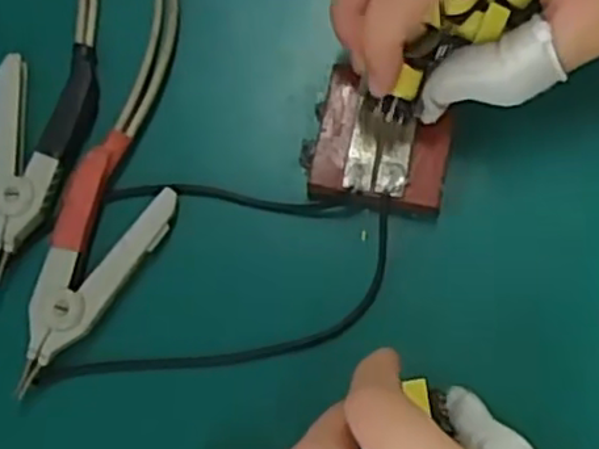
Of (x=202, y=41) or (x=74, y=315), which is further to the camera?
(x=202, y=41)

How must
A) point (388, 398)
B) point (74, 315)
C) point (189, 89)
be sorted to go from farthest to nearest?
point (189, 89), point (74, 315), point (388, 398)

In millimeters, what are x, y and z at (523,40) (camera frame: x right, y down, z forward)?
(73, -60, 260)

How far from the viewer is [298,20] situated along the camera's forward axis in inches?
12.50

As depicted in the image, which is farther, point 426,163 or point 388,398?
point 426,163

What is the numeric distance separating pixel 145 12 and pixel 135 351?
13.3 cm

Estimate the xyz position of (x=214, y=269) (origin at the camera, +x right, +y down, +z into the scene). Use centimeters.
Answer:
(-3.1, 1.7, 29.8)

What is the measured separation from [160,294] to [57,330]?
0.038 meters

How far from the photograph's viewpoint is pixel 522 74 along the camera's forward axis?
0.263m

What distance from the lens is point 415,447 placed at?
0.696ft

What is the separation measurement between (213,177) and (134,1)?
8.0 centimetres

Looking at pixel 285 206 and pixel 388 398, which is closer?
pixel 388 398

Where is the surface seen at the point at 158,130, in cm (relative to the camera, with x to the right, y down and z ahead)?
(-5.4, -3.6, 30.9)

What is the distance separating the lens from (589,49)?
26.1 centimetres

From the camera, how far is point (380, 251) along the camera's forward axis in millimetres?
296

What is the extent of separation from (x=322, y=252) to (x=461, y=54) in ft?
0.284

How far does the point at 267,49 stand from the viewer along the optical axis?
12.51 inches

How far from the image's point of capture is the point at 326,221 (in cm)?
29.9

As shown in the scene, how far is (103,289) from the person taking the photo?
28.5 cm

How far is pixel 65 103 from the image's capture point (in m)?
0.304

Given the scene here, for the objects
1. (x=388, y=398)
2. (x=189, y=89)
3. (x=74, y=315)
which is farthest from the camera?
(x=189, y=89)

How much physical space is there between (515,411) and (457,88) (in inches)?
4.50

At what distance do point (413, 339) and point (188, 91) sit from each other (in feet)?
0.420
